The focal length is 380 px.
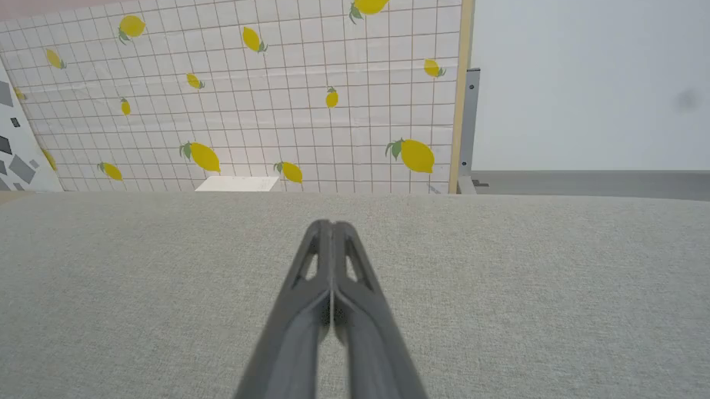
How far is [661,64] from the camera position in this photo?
3.065 feet

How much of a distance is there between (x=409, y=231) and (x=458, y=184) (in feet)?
2.03

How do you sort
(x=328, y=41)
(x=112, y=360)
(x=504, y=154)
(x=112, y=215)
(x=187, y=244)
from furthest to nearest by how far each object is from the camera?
(x=504, y=154) → (x=328, y=41) → (x=112, y=215) → (x=187, y=244) → (x=112, y=360)

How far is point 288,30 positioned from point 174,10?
28.3cm

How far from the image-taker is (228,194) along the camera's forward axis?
0.48 metres

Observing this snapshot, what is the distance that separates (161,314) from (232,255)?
0.09 m

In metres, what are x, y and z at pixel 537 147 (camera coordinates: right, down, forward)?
(0.492, -0.142, 1.073)

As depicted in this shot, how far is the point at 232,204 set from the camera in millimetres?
458

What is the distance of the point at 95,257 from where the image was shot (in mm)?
375

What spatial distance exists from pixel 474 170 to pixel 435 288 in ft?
2.87

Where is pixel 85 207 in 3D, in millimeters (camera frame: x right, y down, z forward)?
(-379, 11, 497)

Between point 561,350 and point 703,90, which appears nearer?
point 561,350

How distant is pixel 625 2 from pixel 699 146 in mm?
427

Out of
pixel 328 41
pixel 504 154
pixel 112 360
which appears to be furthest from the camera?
pixel 504 154

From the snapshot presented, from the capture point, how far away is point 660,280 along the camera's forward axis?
32.0cm

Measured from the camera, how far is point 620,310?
291mm

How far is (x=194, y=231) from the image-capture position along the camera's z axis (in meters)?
0.41

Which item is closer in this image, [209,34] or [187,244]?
[187,244]

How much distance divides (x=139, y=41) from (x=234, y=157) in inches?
14.53

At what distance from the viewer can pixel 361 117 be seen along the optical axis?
914 mm

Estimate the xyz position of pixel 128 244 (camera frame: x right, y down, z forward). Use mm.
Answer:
(-247, 50, 391)

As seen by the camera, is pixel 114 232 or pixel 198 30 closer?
pixel 114 232

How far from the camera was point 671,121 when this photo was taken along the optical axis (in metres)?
0.99
